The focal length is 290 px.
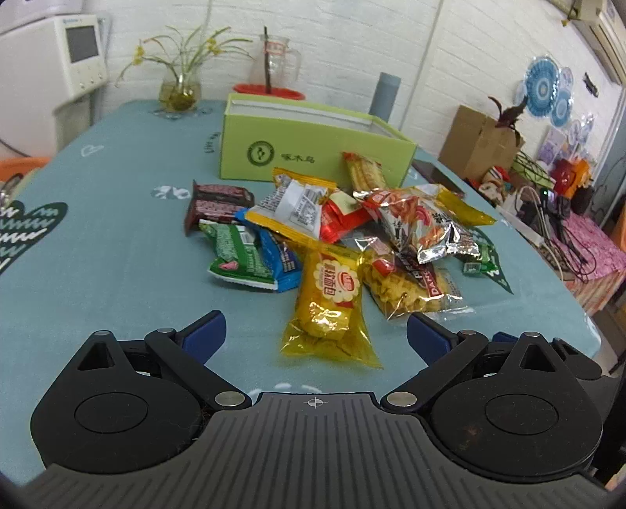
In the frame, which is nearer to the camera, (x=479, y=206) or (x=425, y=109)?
(x=479, y=206)

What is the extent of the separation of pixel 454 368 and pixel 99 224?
0.327 meters

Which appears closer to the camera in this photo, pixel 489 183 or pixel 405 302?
pixel 405 302

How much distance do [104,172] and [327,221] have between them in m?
0.323

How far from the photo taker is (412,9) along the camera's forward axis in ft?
2.149

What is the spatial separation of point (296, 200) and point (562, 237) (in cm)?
111.9

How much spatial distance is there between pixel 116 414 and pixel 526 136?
1.561 meters

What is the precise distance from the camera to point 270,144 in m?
0.358

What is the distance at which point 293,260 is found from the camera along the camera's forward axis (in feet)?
0.842

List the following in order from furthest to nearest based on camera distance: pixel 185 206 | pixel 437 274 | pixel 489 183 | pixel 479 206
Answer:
pixel 489 183 → pixel 479 206 → pixel 185 206 → pixel 437 274

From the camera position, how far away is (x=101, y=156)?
0.355m

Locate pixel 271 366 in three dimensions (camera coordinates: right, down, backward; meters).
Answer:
(-0.033, 0.083, -0.188)

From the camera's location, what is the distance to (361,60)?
74.9cm

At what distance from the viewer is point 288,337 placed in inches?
7.51

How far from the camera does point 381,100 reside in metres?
0.697

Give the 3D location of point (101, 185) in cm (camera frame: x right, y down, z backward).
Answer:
(-28.4, -7.9, -29.8)

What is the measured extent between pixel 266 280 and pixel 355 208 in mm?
143

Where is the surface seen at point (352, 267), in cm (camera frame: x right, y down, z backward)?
(2.6, 1.7, -23.2)

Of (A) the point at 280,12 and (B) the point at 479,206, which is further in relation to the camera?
(A) the point at 280,12

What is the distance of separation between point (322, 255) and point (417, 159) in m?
0.517

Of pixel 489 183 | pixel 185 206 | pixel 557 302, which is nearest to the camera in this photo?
pixel 185 206

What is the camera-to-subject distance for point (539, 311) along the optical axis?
0.313 m

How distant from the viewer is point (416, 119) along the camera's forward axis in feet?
3.011
